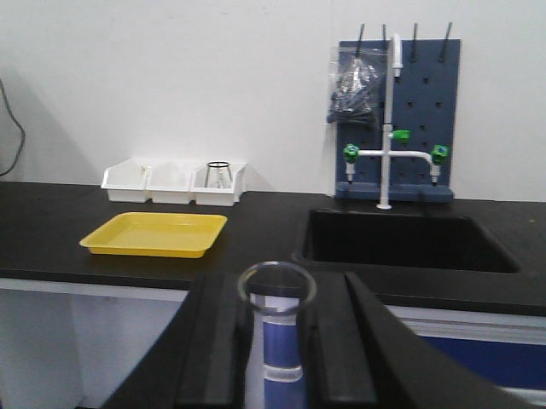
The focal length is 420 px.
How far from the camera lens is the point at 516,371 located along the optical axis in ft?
3.02

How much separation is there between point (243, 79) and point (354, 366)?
1541 millimetres

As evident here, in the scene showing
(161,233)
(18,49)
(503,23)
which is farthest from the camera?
(18,49)

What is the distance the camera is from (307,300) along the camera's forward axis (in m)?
0.10

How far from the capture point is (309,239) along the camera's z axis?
127.8 centimetres

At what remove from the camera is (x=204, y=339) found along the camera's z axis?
89 mm

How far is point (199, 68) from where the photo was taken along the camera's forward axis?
1560 millimetres

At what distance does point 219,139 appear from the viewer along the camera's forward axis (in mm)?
1625

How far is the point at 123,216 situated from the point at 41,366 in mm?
569

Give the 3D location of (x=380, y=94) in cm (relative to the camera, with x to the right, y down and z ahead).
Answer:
(36.9, -34.1, 145.5)

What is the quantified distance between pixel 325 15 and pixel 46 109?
113.1 centimetres

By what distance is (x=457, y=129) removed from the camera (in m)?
1.51

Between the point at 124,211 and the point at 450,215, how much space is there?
3.508ft

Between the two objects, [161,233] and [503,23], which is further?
[503,23]

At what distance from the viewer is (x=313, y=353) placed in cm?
9.0

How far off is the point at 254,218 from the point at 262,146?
1.230 feet

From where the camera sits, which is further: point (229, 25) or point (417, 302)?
point (229, 25)

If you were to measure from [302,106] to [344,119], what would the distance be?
0.18m

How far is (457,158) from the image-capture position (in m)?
1.54

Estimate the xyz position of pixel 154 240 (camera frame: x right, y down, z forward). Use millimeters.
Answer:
(-323, 131, 1155)

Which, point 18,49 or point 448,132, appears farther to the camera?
point 18,49

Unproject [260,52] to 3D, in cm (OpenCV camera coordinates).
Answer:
(-4.4, -50.8, 152.0)

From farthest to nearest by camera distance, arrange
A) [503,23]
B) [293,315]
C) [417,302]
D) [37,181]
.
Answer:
[37,181], [503,23], [417,302], [293,315]
